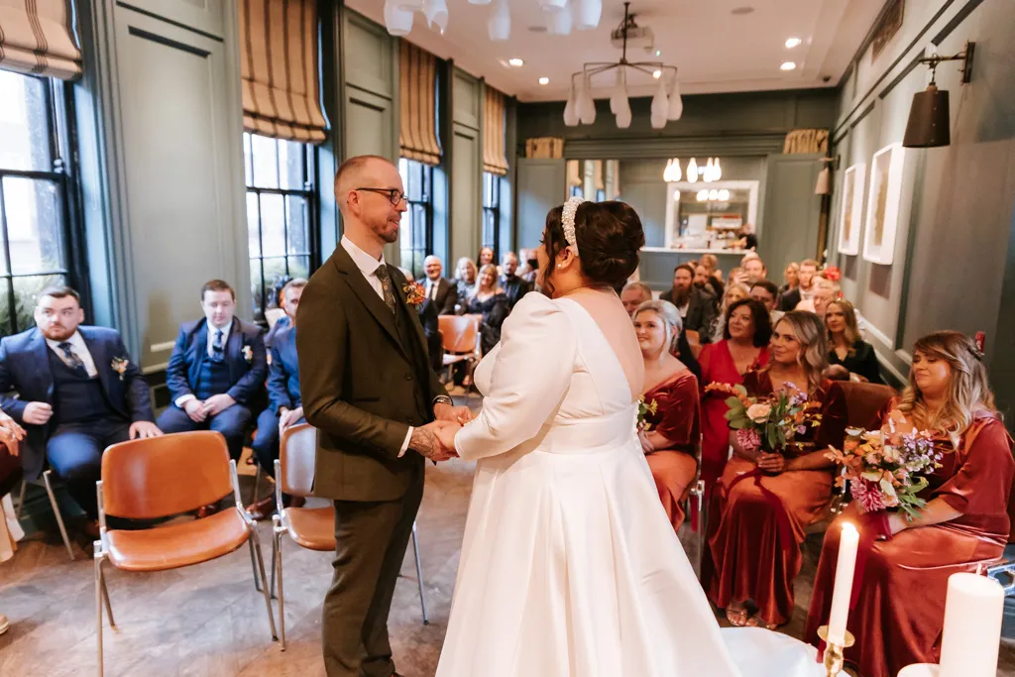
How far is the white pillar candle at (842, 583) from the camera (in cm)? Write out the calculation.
Endpoints: (851, 522), (835, 645)
Real size ≈ 19.4 cm
Size in the image = √((851 − 835)² + (645 − 522)²) = 124 px
Focal length ≈ 680 px
Depth = focal length × real size ÷ size in the image = 680 × 19.4 ÷ 124 = 106.4 cm
